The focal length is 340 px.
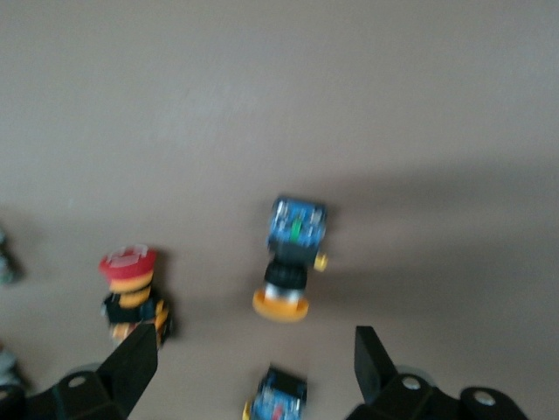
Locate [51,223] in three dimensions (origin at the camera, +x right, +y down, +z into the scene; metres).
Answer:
(-0.179, 0.009, 0.261)

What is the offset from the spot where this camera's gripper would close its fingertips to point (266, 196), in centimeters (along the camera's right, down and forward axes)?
(0.0, -7.0, 7.5)

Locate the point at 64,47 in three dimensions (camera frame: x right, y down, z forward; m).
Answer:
(-0.154, -0.116, 0.237)

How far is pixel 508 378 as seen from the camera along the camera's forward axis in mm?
241

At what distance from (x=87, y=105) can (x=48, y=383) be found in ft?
0.780

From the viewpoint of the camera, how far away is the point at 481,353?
9.45 inches

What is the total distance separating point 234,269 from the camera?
25.1 cm

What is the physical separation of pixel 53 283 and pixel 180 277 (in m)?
0.108

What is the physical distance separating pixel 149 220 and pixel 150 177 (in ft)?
0.107

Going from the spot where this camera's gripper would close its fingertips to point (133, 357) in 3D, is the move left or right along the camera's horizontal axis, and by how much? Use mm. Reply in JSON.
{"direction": "left", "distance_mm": 45}

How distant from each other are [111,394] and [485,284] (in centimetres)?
23.1

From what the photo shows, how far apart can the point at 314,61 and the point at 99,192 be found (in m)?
0.182

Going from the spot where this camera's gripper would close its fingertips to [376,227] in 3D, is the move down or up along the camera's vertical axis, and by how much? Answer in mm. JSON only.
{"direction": "up", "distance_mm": 49}

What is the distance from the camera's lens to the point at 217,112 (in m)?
0.232

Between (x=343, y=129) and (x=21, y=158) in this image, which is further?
(x=21, y=158)

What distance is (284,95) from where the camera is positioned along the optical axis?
225mm

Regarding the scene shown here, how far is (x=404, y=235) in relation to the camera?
0.232 metres

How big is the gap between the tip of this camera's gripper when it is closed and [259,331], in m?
0.100

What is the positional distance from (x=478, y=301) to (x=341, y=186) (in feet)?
0.409

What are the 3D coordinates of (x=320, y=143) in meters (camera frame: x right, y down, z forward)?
(0.026, -0.046, 0.228)

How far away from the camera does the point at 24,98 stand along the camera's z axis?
246 mm

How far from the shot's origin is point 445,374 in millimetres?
246

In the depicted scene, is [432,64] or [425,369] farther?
[425,369]

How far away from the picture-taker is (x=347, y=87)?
0.220 meters
